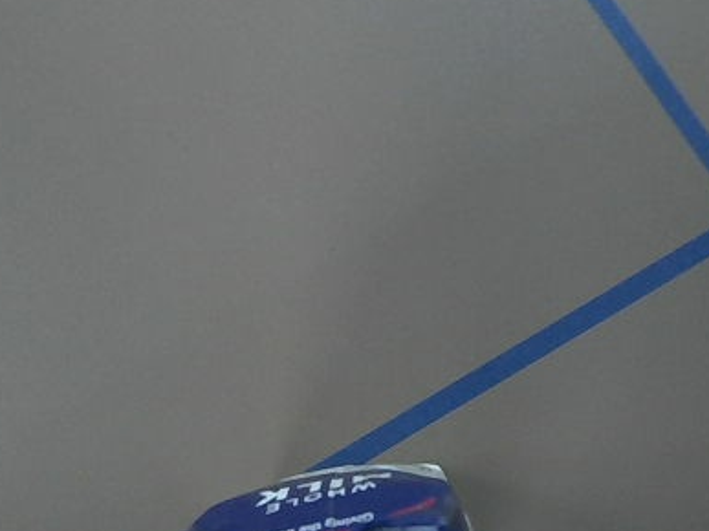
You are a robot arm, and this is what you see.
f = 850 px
Find the depth of point 431,288. (in centimetres) A rough figure will do. Leave out the unit.
=> 37
Depth reading at point 411,484, in centimetres? A rough figure will do. Leave out the unit.
=> 22
depth from camera for point 687,339
(in centimetres) A rough figure will do. Leave out the unit.
=> 36
Where along the depth axis is point 284,74, counting from the camera, in centimetres? A rough figure will do. Leave out the unit.
=> 39
Need depth of point 193,224 from the camera. (in centimetres) A rough figure will do. Leave out the unit.
=> 38
